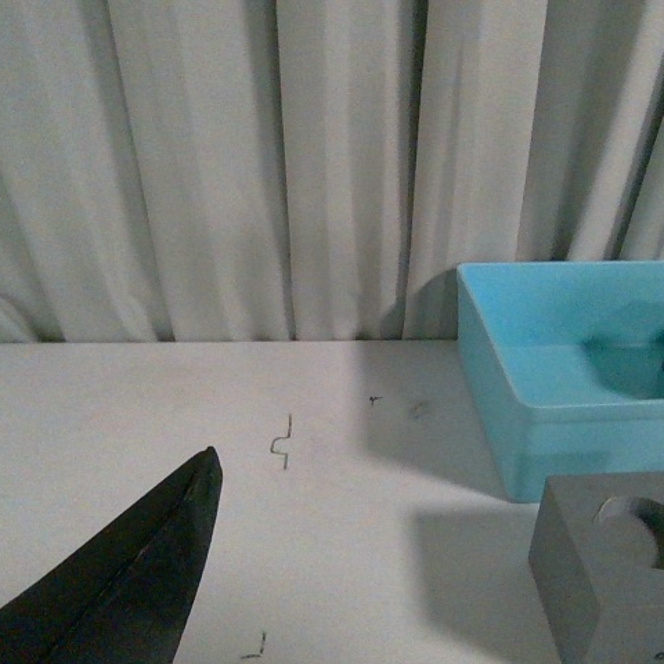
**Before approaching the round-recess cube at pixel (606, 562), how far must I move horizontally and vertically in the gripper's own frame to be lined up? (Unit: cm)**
10.8 centimetres right and 17.5 centimetres down

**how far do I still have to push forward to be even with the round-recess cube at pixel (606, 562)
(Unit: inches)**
approximately 4.5 inches

